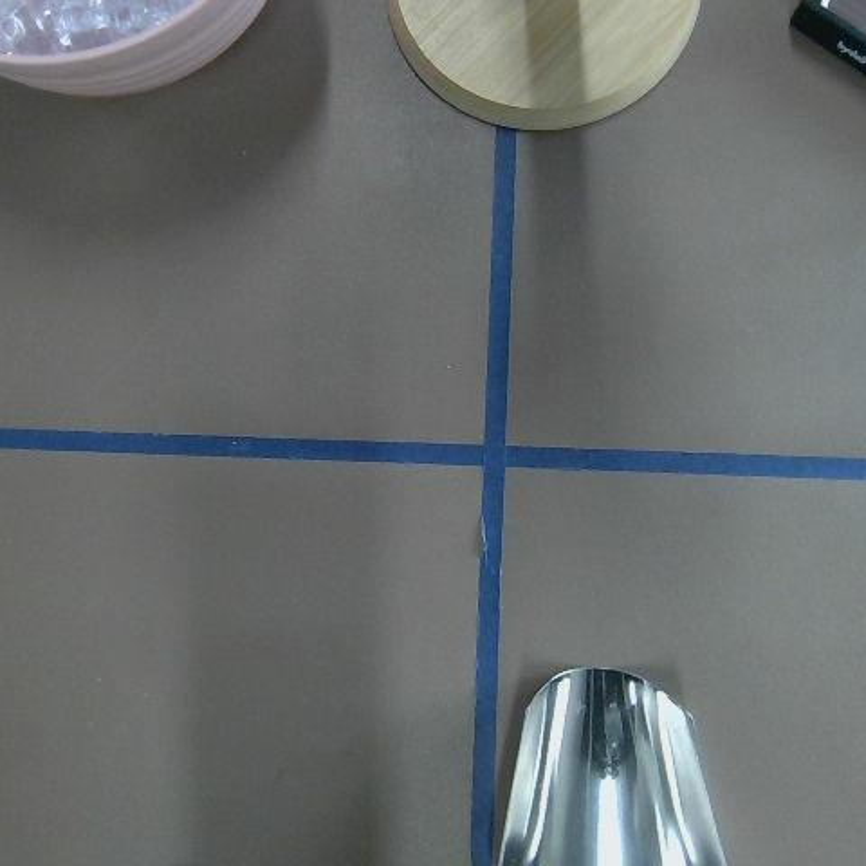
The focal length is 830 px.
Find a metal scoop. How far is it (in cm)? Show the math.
Location: (608, 792)
Opposite edges: (516, 767), (700, 767)
Apparent span = 700 - 516 = 184 px
True span ≈ 7.7 cm
Distance from the camera = focal length × true span / apparent span = 830 × 7.7 / 184 = 34.7 cm
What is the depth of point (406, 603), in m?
0.383
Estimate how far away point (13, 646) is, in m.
0.394
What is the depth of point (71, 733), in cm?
38.8
